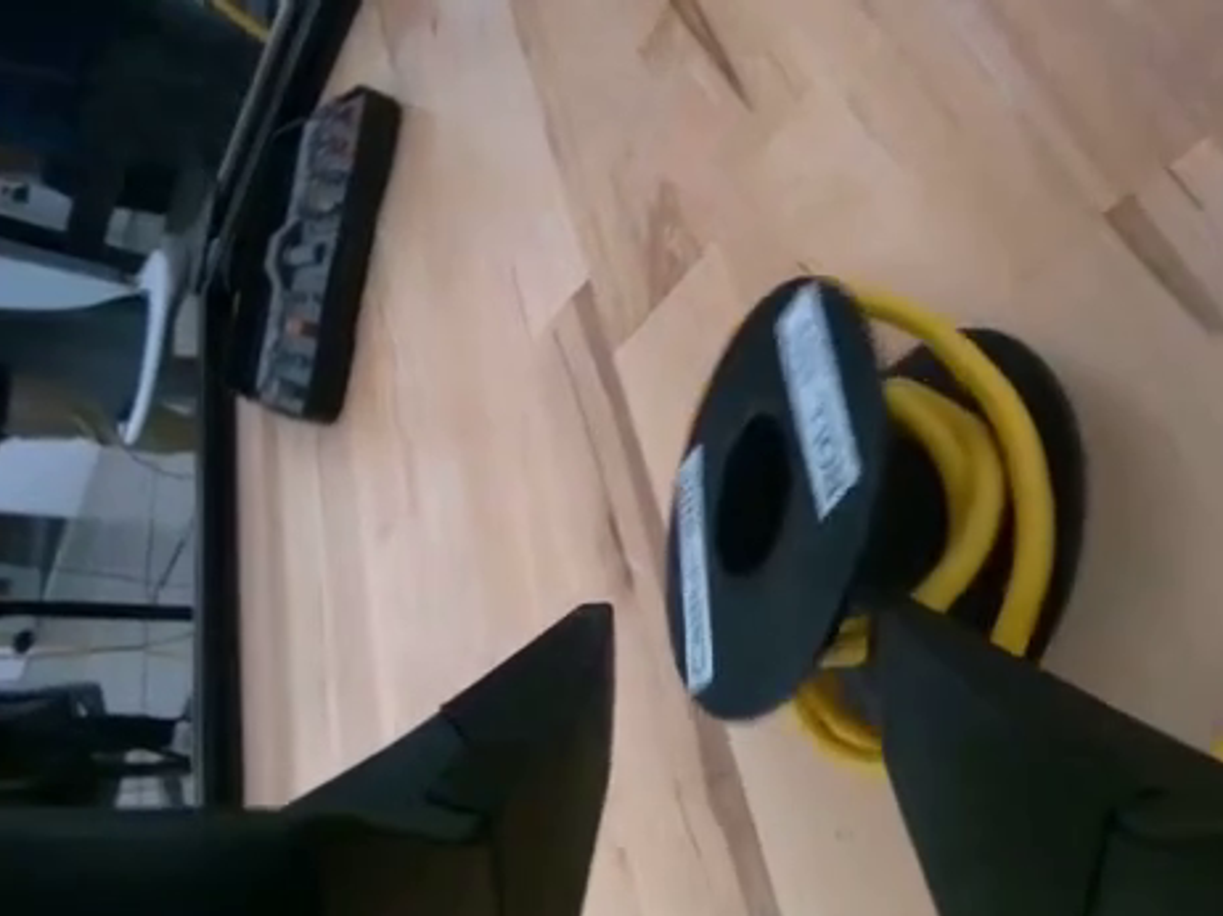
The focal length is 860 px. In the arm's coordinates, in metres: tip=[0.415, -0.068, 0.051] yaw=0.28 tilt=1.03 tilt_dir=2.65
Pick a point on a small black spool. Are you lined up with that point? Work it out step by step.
Small black spool: at (750, 504)
Where the gripper would land if lowered straight down: (783, 636)
Gap right in the image ~ -0.014 m
Gap up in the image ~ 0.023 m
Image right, in the arm's axes = (cos(yaw), sin(yaw)) = (cos(0.28), sin(0.28)) = (0.961, 0.276)
Image up, in the arm's axes = (-sin(yaw), cos(yaw)) = (-0.276, 0.961)
Move = gap right * image right + gap up * image up = -0.014 * (0.961, 0.276) + 0.023 * (-0.276, 0.961) = (-0.020, 0.018) m
Target = tip + move = (0.415, -0.068) + (-0.020, 0.018) = (0.395, -0.050) m
Length of the move = sqrt((-0.020)**2 + 0.018**2) = 0.027 m
Lined up (within 0.02 m)? 0.027 >= 0.02, so no
